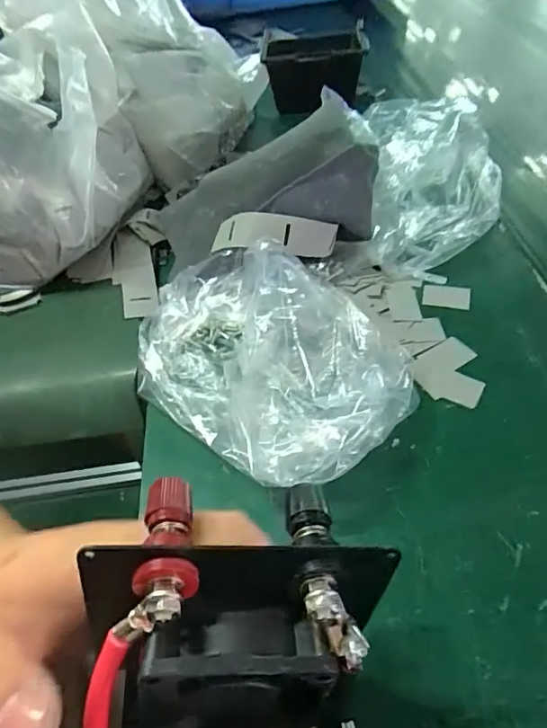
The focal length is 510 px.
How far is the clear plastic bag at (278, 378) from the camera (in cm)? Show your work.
Endpoints: (165, 284), (372, 451)
True size ≈ 16.4 cm
Size in the image = √((372 − 165)² + (451 − 284)²) = 266 px
Distance from the camera = focal length × true size / size in the image = 510 × 16.4 / 266 = 31.4 cm
